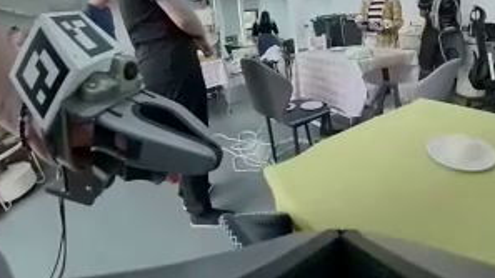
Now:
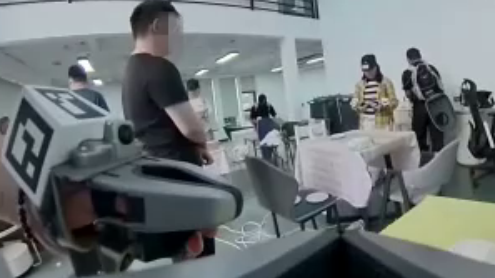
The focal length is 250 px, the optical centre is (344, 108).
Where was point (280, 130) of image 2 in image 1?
[281, 46]
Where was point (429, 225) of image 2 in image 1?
[413, 121]
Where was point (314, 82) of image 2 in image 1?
[318, 3]
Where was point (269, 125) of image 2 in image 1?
[270, 41]
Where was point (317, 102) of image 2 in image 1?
[320, 20]
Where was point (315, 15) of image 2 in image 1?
out of view
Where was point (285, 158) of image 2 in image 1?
[285, 75]
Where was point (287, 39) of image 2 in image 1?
out of view
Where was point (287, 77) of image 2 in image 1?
out of view
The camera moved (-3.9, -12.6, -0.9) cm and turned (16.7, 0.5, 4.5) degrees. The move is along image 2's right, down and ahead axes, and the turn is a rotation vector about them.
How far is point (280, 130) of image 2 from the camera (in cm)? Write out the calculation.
In image 1: (281, 46)
Lens distortion: small
Corrected for the turn = (281, 46) rotated by (-16.7, -0.5, -4.5) degrees = (279, 125)
Shift in y = 125 - 130 = -5 px, too small to triangulate
Depth by eye ≈ 440.4 cm
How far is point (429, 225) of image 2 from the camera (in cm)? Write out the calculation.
In image 1: (413, 121)
Lens distortion: too large to triangulate
Depth by eye ≈ 69.4 cm
